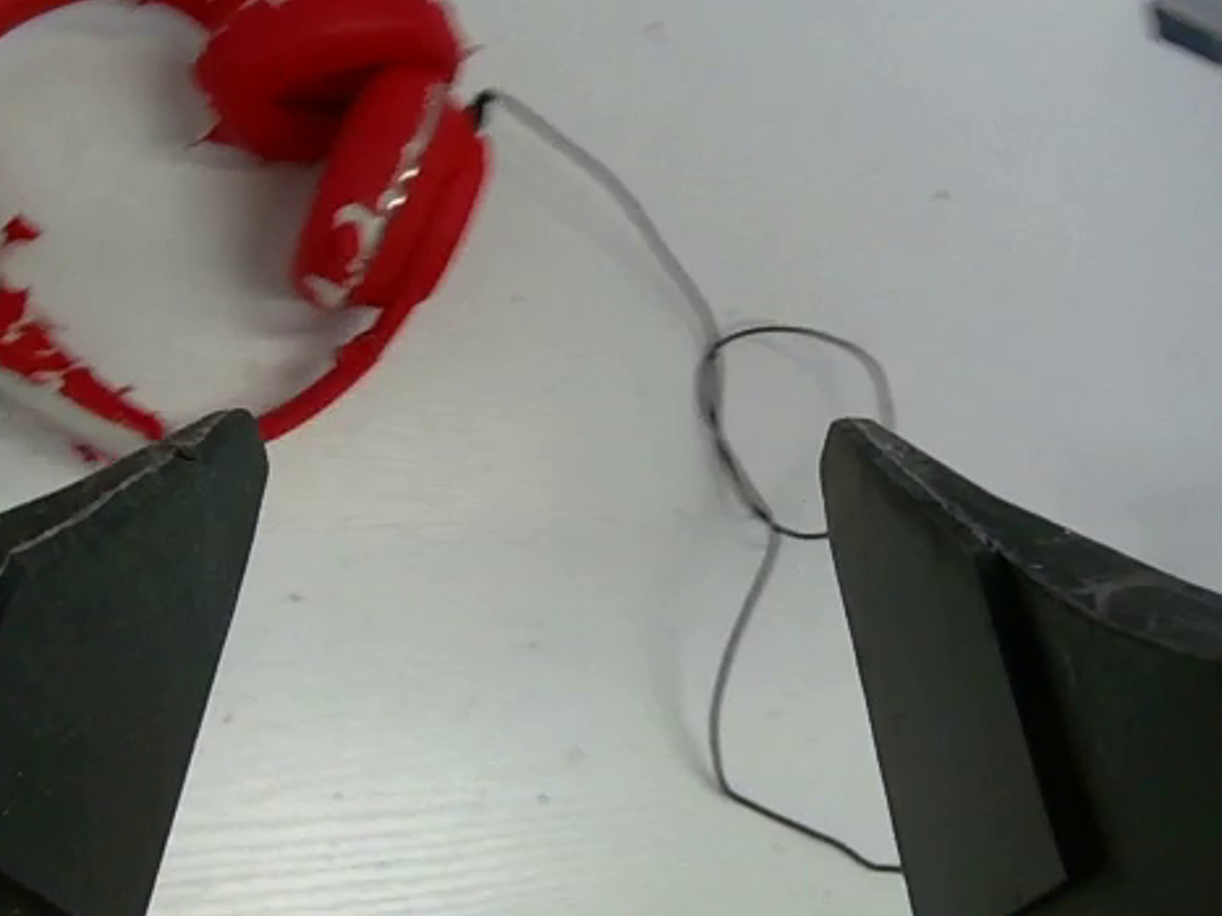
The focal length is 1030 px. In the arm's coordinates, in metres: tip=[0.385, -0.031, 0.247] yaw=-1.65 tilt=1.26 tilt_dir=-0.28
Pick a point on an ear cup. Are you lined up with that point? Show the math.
Ear cup: pixel (393, 197)
Spot straight below the gripper: (182, 562)
Gap right in the image ≈ 0.035 m
Gap up in the image ≈ 0.111 m
Image right, in the arm's axes = (cos(yaw), sin(yaw)) = (cos(-1.65), sin(-1.65)) = (-0.079, -0.997)
Image up, in the arm's axes = (-sin(yaw), cos(yaw)) = (0.997, -0.079)
Move = gap right · image right + gap up · image up = 0.035 · (-0.079, -0.997) + 0.111 · (0.997, -0.079) = (0.108, -0.044) m
New position = tip + move = (0.385, -0.031) + (0.108, -0.044) = (0.493, -0.075) m
Distance to move = √(0.108² + (-0.044)²) = 0.117 m
Lined up (within 0.02 m)? 0.117 ≥ 0.02, so no
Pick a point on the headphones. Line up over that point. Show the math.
Headphones: pixel (328, 64)
Spot straight below the gripper: (182, 562)
Gap right in the image ≈ 0.010 m
Gap up in the image ≈ 0.151 m
Image right, in the arm's axes = (cos(yaw), sin(yaw)) = (cos(-1.65), sin(-1.65)) = (-0.079, -0.997)
Image up, in the arm's axes = (-sin(yaw), cos(yaw)) = (0.997, -0.079)
Move = gap right · image right + gap up · image up = 0.010 · (-0.079, -0.997) + 0.151 · (0.997, -0.079) = (0.150, -0.022) m
New position = tip + move = (0.385, -0.031) + (0.150, -0.022) = (0.535, -0.053) m
Distance to move = √(0.150² + (-0.022)²) = 0.152 m
Already lined up (within 0.02 m)? 0.152 ≥ 0.02, so no
